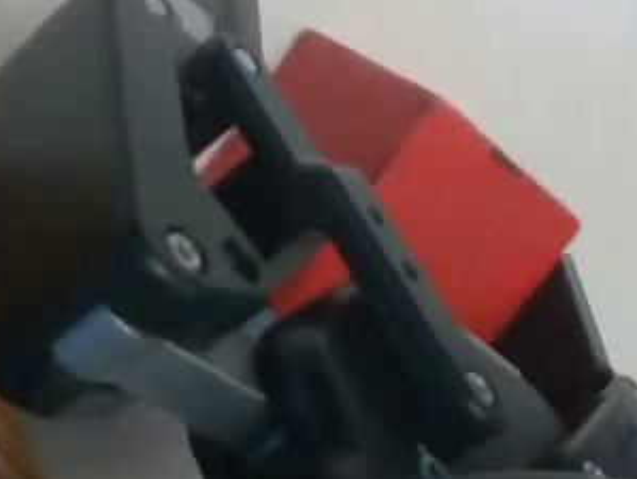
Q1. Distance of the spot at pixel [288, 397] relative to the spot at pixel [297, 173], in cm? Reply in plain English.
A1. A string stretched from the spot at pixel [297, 173] to the spot at pixel [288, 397] would measure 3.8 centimeters.

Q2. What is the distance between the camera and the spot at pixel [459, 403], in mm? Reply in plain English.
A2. Measured from the camera, the spot at pixel [459, 403] is 152 millimeters away.

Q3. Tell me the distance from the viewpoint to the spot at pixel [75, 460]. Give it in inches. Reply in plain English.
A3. The spot at pixel [75, 460] lies at roughly 11.1 inches from the camera.

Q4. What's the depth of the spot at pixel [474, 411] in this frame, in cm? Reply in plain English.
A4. From where the picture was taken, the spot at pixel [474, 411] is about 15.2 centimeters away.

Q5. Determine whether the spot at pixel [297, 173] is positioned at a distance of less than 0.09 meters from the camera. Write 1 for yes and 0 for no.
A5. 0

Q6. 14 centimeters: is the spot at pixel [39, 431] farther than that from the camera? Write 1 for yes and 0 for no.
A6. 1

